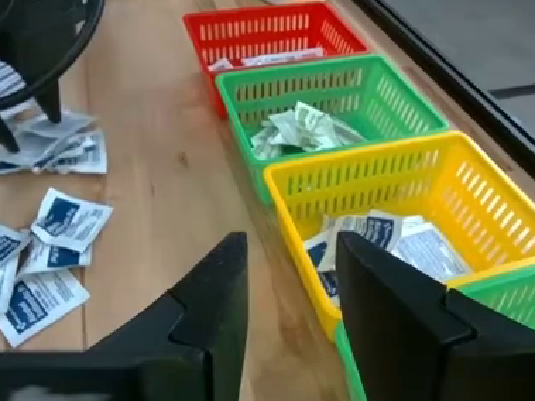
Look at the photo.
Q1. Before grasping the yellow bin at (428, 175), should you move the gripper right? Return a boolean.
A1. True

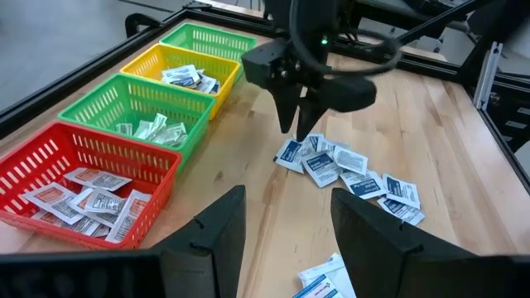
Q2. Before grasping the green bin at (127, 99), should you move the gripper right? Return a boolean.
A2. False

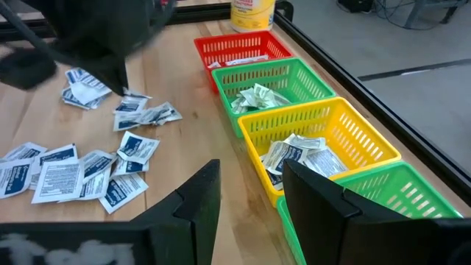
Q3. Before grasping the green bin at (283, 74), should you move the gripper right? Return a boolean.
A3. True

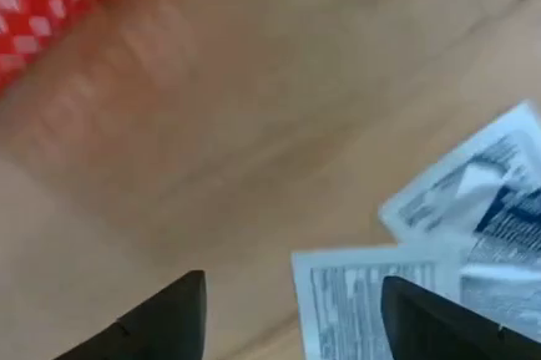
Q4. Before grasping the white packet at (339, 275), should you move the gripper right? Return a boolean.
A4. True

